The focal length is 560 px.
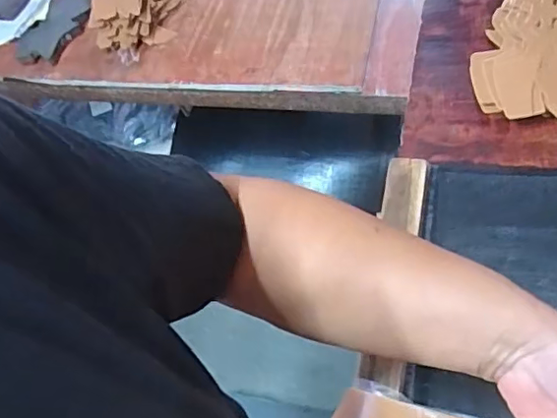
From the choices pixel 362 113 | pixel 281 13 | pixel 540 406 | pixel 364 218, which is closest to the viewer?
pixel 540 406

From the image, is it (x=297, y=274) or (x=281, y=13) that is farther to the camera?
(x=281, y=13)

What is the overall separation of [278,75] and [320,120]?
0.117 m

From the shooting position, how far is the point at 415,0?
89.5 cm

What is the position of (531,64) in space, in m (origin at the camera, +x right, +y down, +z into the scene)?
(0.231, -0.131, 0.481)

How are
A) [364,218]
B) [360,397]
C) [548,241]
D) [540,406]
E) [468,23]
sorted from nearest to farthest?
[540,406] < [364,218] < [360,397] < [548,241] < [468,23]

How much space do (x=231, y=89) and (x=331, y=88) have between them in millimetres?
165

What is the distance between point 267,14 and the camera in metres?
0.988

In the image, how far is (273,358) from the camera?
16.22 inches

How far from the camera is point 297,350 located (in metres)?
0.415

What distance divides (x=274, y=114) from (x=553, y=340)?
693mm

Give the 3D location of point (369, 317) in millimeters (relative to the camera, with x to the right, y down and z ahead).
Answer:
(52, 60, 318)

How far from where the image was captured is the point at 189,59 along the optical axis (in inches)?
39.52

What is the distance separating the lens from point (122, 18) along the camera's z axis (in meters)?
0.968

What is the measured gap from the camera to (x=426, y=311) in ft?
1.000

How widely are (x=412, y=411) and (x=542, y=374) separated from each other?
0.108 metres

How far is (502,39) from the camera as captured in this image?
53.2 cm

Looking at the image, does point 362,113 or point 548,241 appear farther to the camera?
point 362,113

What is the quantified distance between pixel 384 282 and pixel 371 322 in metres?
0.024

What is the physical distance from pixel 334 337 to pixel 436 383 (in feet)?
0.355

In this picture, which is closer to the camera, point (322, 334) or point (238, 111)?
point (322, 334)

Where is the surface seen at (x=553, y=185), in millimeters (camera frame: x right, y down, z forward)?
(233, -20, 456)

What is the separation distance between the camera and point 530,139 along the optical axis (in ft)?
1.600
